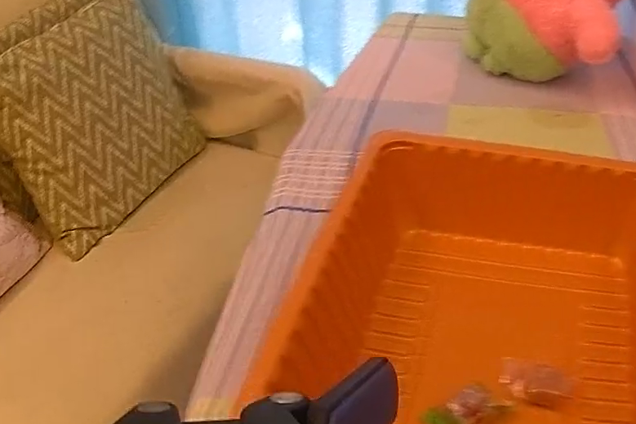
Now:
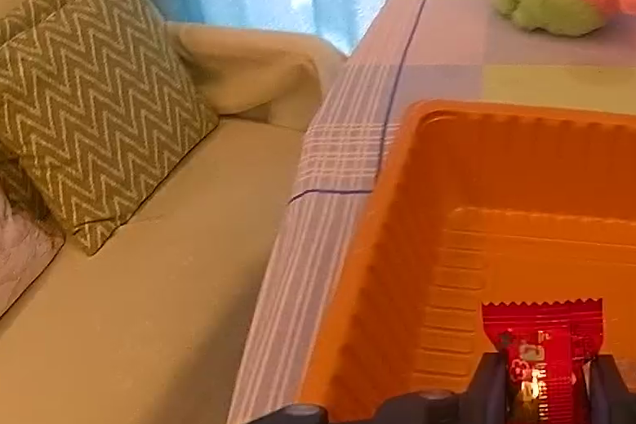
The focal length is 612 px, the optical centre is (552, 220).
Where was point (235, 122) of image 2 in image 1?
[221, 146]
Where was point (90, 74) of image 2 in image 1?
[87, 87]
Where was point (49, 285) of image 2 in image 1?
[33, 285]
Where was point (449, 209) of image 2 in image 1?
[402, 231]
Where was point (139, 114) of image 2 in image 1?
[131, 130]
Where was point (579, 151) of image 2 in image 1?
[521, 184]
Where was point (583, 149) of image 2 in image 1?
[525, 183]
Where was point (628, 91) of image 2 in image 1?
[581, 134]
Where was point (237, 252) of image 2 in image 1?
[215, 269]
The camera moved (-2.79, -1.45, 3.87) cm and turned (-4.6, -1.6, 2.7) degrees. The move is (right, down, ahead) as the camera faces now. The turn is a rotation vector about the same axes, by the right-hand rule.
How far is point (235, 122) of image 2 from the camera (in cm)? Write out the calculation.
Same point in image 1: (221, 146)
Lens distortion: too large to triangulate
Depth by eye: about 102.4 cm
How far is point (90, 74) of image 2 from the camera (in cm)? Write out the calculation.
Same point in image 1: (87, 87)
Lens distortion: too large to triangulate
Depth by eye: about 74.5 cm
